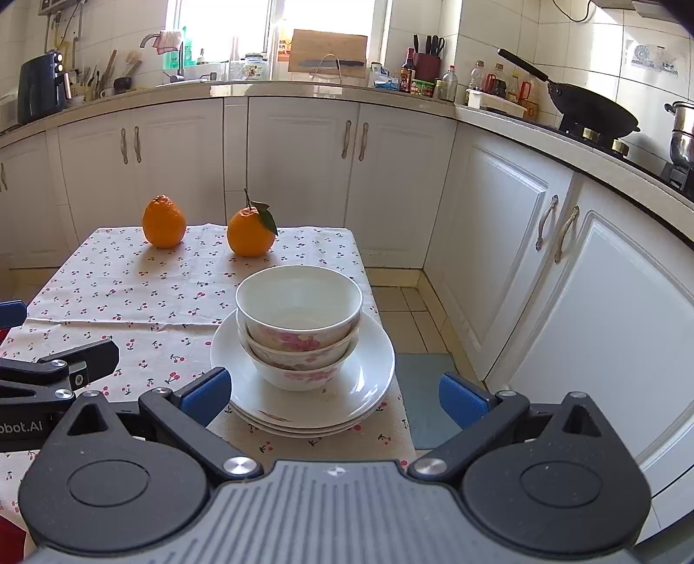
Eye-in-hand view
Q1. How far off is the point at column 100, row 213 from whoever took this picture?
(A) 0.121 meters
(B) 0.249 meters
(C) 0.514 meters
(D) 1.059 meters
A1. D

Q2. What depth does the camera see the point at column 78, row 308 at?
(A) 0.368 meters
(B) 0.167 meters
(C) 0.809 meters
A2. A

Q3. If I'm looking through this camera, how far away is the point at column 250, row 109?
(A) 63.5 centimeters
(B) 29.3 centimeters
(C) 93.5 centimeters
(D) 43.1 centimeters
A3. C

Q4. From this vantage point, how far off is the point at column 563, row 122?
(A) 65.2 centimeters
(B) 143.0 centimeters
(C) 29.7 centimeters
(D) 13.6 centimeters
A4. A

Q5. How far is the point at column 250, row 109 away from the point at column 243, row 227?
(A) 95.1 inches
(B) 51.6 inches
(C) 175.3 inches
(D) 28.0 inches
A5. D

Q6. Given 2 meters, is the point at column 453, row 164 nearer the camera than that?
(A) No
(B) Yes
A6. B

